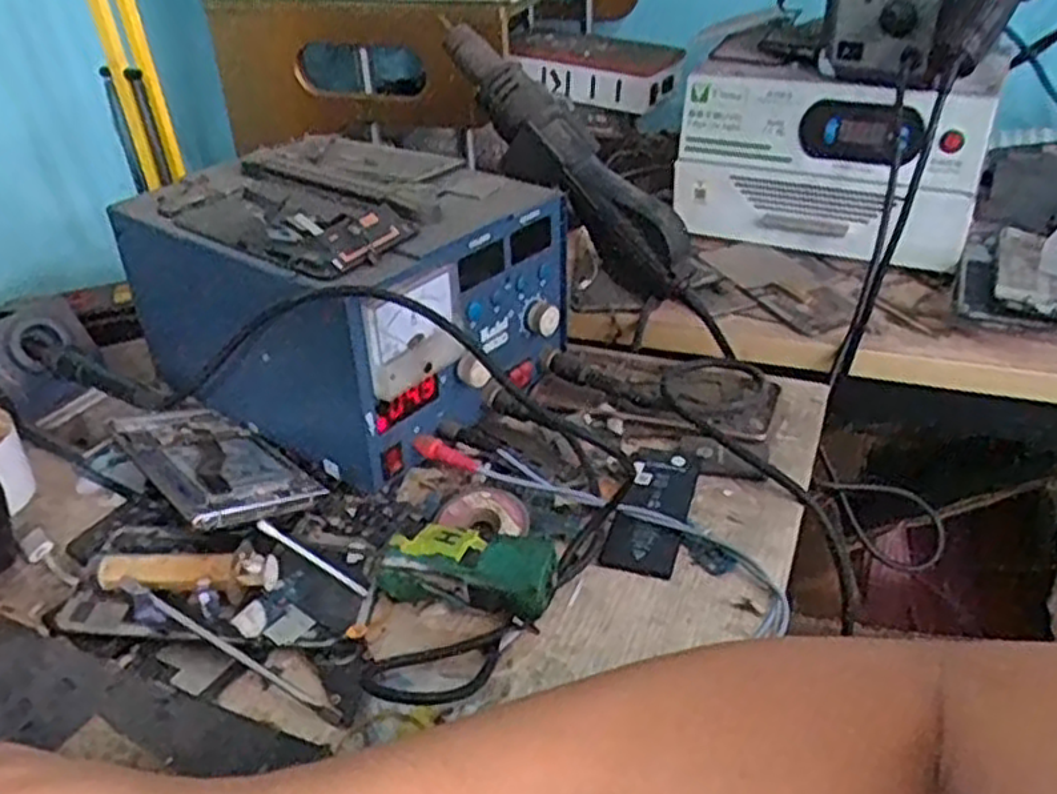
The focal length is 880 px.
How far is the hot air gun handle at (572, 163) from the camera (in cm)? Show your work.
Edges: (443, 34), (685, 272)
Real size ~ 22.6 cm
Size in pixels = sqrt((685 - 443)**2 + (272 - 34)**2) = 339 px
Depth = focal length * real size / size in pixels = 880 * 22.6 / 339 = 58.7 cm
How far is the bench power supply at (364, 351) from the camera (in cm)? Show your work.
Edges: (136, 312), (568, 312)
Real size ~ 27.9 cm
Size in pixels = 568 - 136 = 432 px
Depth = focal length * real size / size in pixels = 880 * 27.9 / 432 = 56.8 cm
